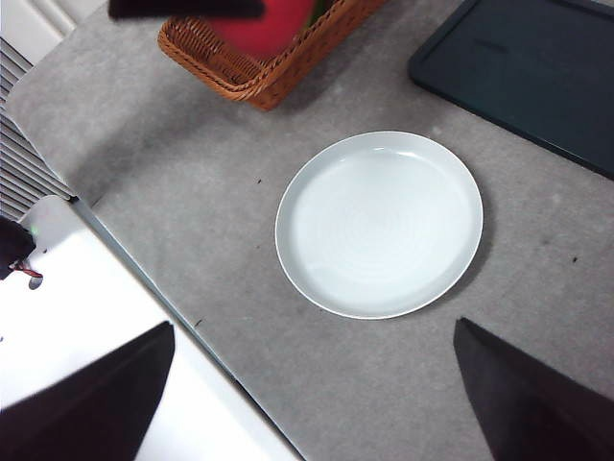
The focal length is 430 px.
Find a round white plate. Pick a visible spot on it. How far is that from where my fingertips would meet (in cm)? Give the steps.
Where the fingertips would meet: at (318, 333), depth ~ 12.3 cm
Round white plate: at (378, 225), depth ~ 39.7 cm
Ahead = object depth - fingertip depth = 39.7 - 12.3 = 27.4 cm
Right of the fingertips ~ 5.8 cm
Down from the fingertips ~ -3.3 cm
Straight-line distance = sqrt(ahead**2 + right**2 + down**2) = sqrt(27.4**2 + 5.8**2 + (-3.3)**2) = 28.2 cm
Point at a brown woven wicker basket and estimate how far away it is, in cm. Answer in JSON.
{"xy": [282, 69], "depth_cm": 44.3}
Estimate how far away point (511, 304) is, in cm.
34.0
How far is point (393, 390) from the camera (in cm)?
33.9
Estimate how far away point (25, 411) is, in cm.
7.7
